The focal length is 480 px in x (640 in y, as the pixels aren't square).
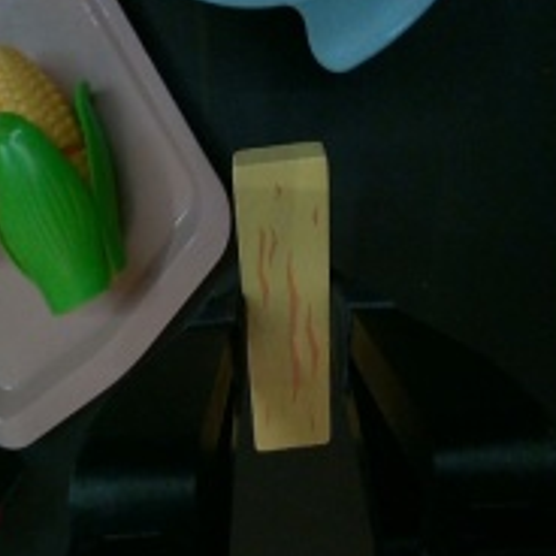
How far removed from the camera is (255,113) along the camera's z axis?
0.188 meters

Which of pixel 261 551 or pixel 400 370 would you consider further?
pixel 261 551

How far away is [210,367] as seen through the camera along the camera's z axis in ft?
0.309

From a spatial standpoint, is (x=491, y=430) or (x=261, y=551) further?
(x=261, y=551)

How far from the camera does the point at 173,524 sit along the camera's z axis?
0.072 m

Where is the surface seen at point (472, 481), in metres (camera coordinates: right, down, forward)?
(0.029, 0.023, 0.073)

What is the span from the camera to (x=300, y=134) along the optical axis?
18.8 cm

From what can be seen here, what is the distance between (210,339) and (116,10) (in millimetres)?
118

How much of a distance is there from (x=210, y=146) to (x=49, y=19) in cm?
7.3

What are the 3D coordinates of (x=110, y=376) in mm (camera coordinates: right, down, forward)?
(-76, 33, 216)

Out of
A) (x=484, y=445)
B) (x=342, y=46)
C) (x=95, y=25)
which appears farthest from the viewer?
(x=95, y=25)

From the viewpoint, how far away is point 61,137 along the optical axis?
170 mm

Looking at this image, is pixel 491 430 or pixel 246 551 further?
pixel 246 551

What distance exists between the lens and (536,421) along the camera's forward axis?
7.5cm

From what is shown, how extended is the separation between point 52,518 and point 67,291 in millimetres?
124

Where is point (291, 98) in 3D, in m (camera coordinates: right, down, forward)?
(0.005, -0.053, 0.185)

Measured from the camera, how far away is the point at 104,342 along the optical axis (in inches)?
8.38

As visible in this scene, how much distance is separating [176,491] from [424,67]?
0.152 meters

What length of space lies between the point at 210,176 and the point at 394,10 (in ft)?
0.283

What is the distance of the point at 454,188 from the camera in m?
0.188

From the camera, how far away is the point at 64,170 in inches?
6.55

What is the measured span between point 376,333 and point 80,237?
0.387 ft

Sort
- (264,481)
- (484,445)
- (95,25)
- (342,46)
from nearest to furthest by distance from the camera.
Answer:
(484,445)
(342,46)
(95,25)
(264,481)
